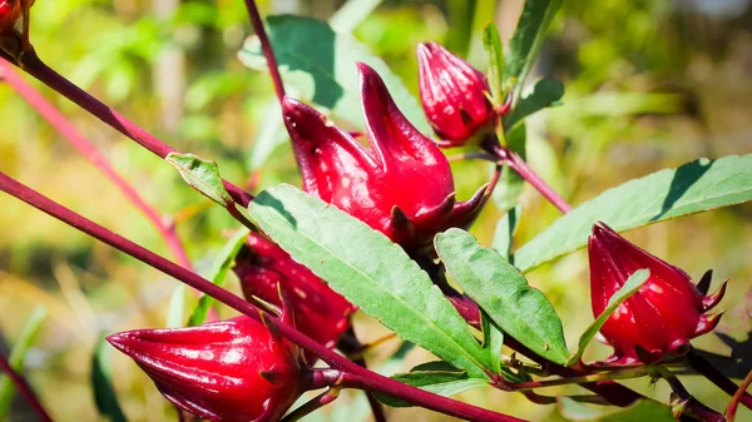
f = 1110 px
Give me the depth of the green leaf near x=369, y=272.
About 23.6 cm.

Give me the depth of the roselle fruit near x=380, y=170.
About 24.7 cm.

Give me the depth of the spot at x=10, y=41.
About 22.4 cm.

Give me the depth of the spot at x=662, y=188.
About 27.5 cm.

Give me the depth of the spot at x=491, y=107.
About 29.9 cm.

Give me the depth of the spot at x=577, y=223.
About 28.1 cm.

